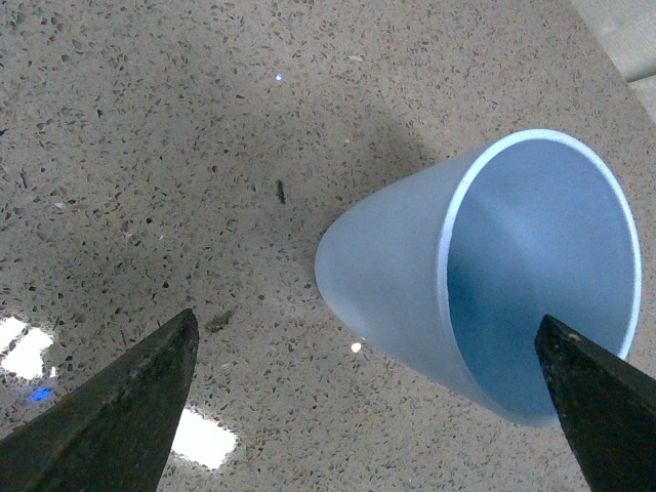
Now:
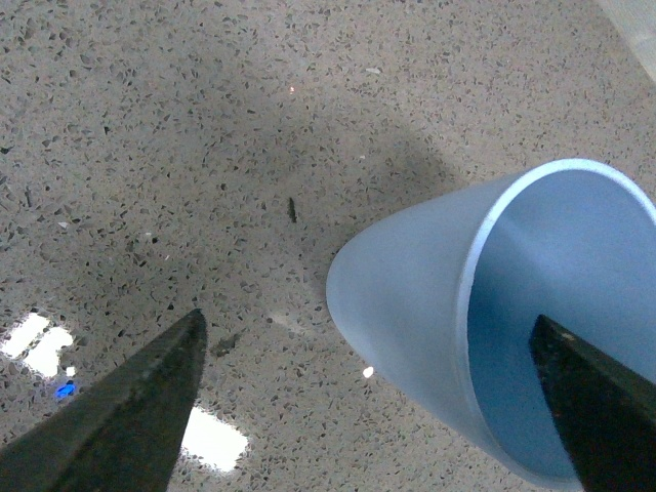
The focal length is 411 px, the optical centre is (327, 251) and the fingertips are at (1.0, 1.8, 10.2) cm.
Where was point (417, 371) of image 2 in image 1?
[406, 337]
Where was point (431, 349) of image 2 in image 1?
[417, 316]
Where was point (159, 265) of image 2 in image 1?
[153, 245]
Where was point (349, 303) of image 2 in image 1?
[336, 279]
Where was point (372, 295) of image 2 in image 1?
[358, 271]
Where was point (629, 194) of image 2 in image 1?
[591, 163]
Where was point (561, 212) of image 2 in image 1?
[530, 183]
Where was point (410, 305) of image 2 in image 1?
[393, 278]
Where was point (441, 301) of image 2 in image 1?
[421, 271]
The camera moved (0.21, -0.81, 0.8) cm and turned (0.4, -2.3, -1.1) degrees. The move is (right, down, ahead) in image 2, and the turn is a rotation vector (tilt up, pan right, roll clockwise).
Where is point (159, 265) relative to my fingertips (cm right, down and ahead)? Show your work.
Match in image 1: (153, 245)
Lens distortion: small
With the camera's turn undone = (153, 245) rotated by (-0.4, 2.3, 1.1) degrees = (172, 245)
Shift in y = 245 - 265 = -20 px
Pixels from centre = 245 - 251 = -6 px
Depth = (focal length * move down - pixels from centre * move ahead) / shift = (411 * (-0.81) - (-6) * 0.8) / (-20) = (-332.91 - (-4.8)) / (-20) = -328.11 / (-20) = 16.4 cm
Right of the camera = (x - centre x) * depth / focal length = (159 - 327) * 16.4 / 411 = -6.7 cm
Down from the camera = (y - centre y) * depth / focal length = (265 - 251) * 16.4 / 411 = 0.6 cm
From the fingertips = (right, down, depth) - fingertips = (-6.7, 0.6, 16.4) - (1.0, 1.8, 10.2) = (-7.7, -1.2, 6.2) cm
If I closed now, would that point be between the fingertips? no
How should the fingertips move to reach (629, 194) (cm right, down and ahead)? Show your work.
Match in image 1: (591, 163)
Lens distortion: small
With the camera's turn undone = (591, 163) rotated by (-0.4, 2.3, 1.1) degrees = (616, 169)
Shift in y = 169 - 194 = -25 px
Pixels from centre = 169 - 251 = -82 px
Depth = (focal length * move down - pixels from centre * move ahead) / shift = (411 * (-0.81) - (-82) * 0.8) / (-25) = (-332.91 - (-65.6)) / (-25) = -267.31 / (-25) = 10.7 cm
Right of the camera = (x - centre x) * depth / focal length = (629 - 327) * 10.7 / 411 = 7.9 cm
Down from the camera = (y - centre y) * depth / focal length = (194 - 251) * 10.7 / 411 = -1.5 cm
From the fingertips = (right, down, depth) - fingertips = (7.9, -1.5, 10.7) - (1.0, 1.8, 10.2) = (6.9, -3.3, 0.5) cm
If I closed now, would that point be between the fingertips? no
